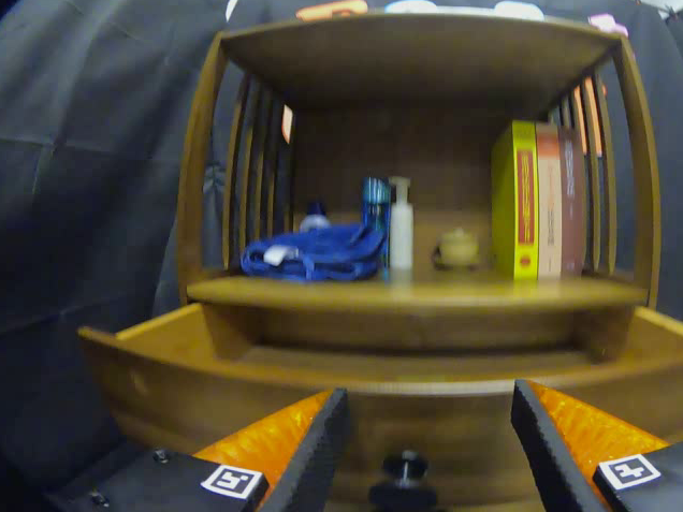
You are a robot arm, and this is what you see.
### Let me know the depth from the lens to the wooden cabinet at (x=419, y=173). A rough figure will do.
73 cm

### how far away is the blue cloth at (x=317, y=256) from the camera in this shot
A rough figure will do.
50 cm

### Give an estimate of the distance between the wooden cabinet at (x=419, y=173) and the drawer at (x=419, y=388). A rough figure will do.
63 cm

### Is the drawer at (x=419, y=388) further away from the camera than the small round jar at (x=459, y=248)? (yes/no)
no

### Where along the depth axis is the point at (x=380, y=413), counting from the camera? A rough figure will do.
18 cm

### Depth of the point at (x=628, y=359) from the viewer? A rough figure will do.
29 cm

